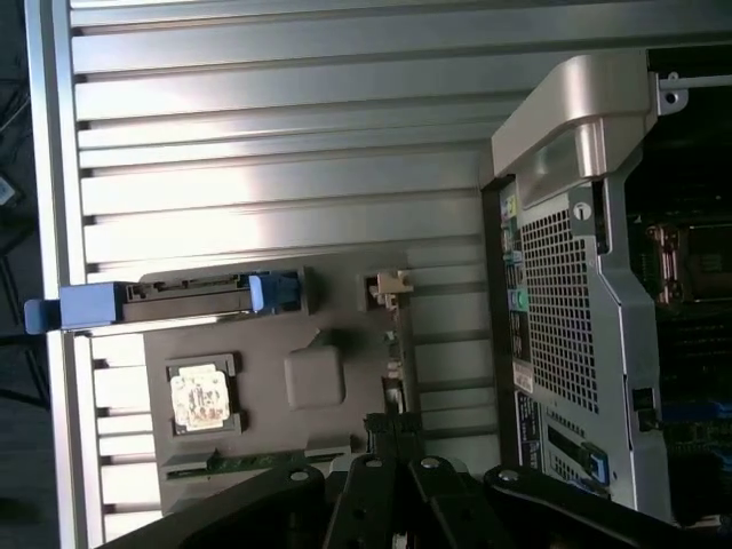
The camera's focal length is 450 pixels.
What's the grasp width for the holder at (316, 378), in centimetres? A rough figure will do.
around 3 centimetres
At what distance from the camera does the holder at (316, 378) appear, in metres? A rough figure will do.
around 0.23 metres
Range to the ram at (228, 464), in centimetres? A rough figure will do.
around 35 centimetres
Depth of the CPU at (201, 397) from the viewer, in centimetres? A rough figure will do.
around 35 centimetres
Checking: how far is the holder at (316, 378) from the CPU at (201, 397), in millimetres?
around 164 millimetres
